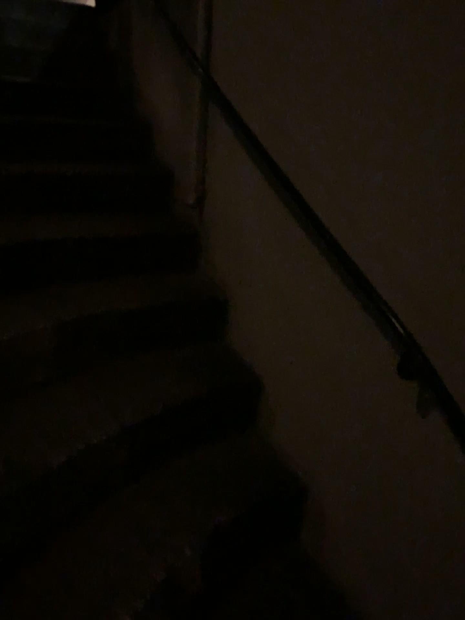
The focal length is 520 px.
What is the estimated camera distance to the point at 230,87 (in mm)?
1754

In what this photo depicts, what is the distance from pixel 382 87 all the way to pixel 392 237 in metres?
0.31

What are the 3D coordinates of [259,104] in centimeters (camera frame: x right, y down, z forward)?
(8, -60, 159)

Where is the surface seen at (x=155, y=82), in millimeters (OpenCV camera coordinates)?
(-356, -1027, 2430)

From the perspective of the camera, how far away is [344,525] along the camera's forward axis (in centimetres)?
134

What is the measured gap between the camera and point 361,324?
123cm

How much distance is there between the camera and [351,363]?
126cm

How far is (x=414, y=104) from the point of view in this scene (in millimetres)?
1014

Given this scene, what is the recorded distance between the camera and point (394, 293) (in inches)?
43.1

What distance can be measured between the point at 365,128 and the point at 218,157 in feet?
2.84

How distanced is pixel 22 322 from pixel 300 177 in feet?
2.95

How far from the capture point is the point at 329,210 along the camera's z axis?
1301 millimetres

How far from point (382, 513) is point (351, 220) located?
677 millimetres

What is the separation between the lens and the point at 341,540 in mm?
1352

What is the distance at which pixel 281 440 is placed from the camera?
1587mm

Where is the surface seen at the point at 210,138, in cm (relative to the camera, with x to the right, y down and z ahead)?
(-8, -62, 198)

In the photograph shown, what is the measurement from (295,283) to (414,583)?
2.56ft

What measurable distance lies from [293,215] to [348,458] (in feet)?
2.11
